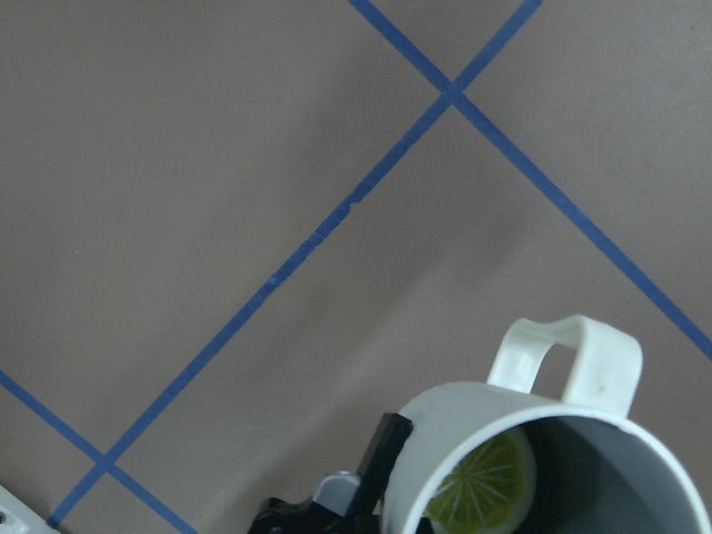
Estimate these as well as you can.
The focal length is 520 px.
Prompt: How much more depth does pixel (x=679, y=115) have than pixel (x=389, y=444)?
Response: 15.3 centimeters.

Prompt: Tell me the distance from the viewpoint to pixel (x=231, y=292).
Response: 38.8 centimeters.

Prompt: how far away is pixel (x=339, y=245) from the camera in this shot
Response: 37.8 centimeters.

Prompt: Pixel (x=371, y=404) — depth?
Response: 40.1 centimeters.

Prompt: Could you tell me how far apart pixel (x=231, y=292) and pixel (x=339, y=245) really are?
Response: 8.9 centimeters.

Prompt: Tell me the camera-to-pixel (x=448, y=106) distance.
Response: 35.7 centimeters.

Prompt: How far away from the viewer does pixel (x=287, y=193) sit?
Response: 37.3 centimeters.

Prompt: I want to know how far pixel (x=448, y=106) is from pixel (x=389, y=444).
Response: 24.5 centimeters.

